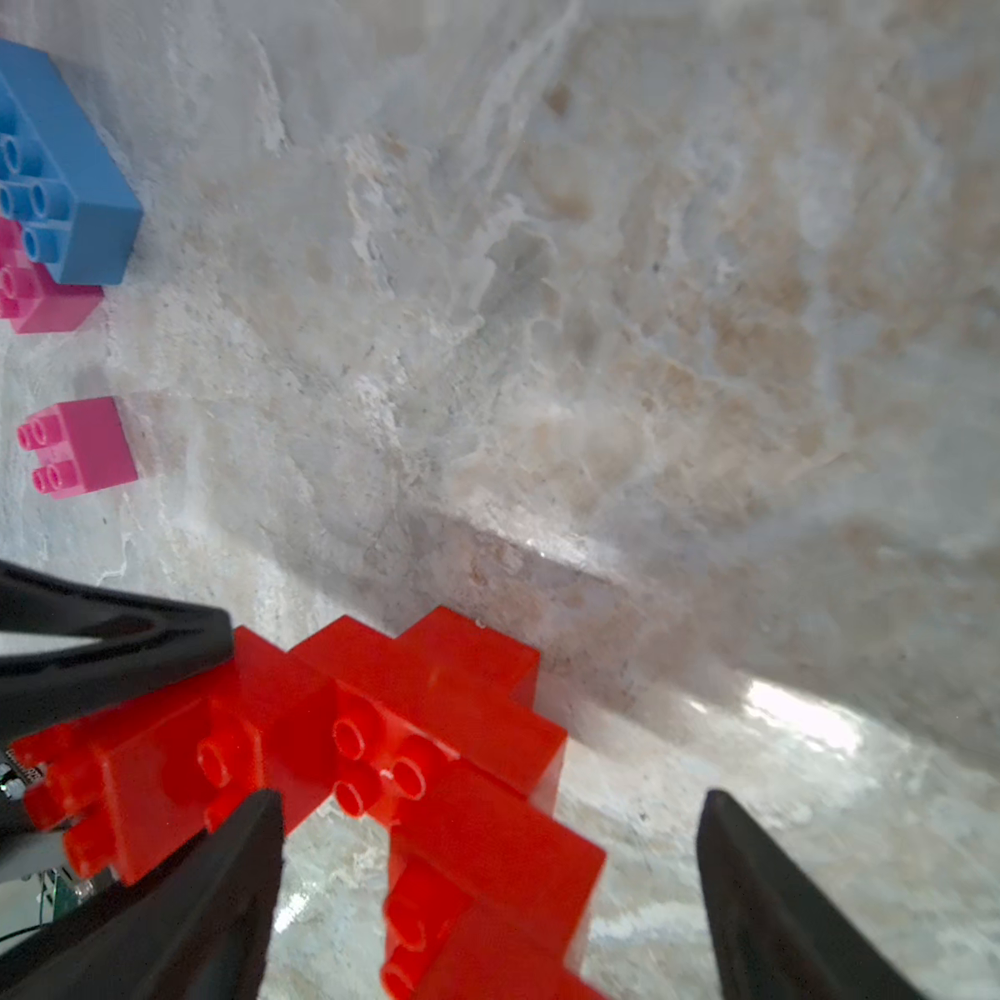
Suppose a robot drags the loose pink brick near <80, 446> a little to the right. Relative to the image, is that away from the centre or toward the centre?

toward the centre

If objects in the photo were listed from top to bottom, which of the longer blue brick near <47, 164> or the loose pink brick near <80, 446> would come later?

the loose pink brick

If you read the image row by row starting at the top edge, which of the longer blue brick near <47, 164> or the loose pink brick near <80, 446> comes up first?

the longer blue brick

